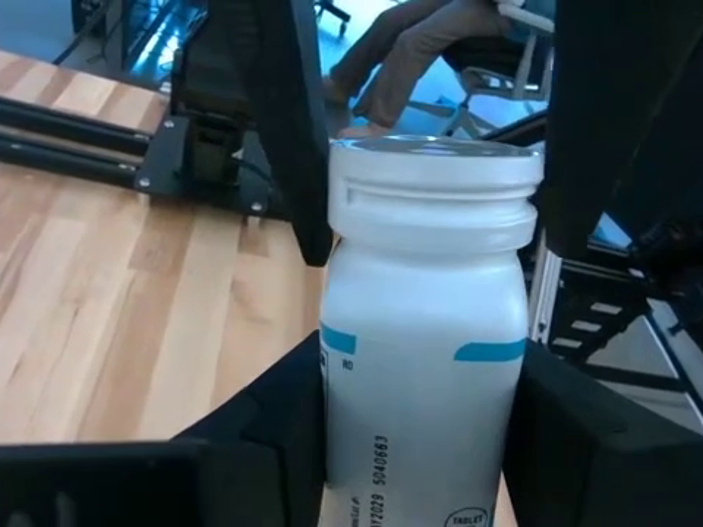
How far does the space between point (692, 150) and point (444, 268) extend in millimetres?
2631

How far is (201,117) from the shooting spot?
1.435ft

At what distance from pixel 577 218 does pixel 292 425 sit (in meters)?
0.063

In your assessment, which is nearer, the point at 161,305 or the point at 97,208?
the point at 161,305

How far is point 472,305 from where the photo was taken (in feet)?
0.235

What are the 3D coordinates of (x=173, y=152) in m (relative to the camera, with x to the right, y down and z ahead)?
(-0.183, -0.114, 0.489)

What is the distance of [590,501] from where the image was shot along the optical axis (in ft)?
0.193

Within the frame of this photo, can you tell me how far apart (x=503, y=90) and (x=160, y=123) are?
2071 mm

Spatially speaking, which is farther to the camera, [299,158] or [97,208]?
[97,208]

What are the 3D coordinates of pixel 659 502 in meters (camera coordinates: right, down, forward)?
(0.031, 0.024, 0.047)

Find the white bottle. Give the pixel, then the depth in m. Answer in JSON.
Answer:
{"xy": [429, 316], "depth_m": 0.071}

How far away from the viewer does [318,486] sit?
0.083 meters

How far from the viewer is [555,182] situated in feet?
0.280

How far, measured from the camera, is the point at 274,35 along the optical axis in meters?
0.072

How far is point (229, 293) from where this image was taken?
42.4 centimetres

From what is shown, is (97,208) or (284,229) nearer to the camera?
(97,208)

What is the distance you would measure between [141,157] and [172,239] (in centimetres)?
11.4

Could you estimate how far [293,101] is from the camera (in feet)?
0.254
